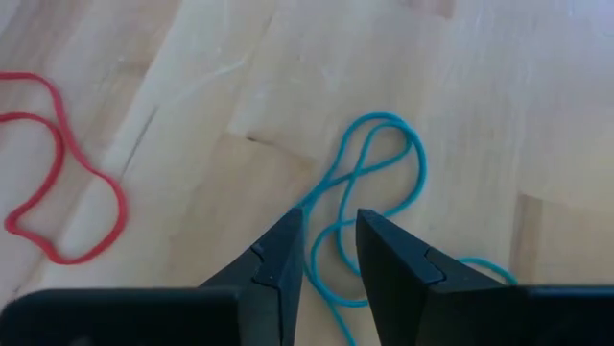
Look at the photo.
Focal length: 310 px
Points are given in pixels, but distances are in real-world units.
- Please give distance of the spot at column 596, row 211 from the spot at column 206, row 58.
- approx. 187 mm
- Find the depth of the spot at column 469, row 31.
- approx. 156 mm
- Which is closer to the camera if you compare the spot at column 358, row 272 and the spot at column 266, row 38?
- the spot at column 358, row 272
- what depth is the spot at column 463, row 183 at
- approx. 135 mm
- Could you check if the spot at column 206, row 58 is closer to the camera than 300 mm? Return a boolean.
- true
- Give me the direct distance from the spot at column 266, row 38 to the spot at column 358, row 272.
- approx. 115 mm
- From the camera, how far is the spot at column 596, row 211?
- approx. 133 mm
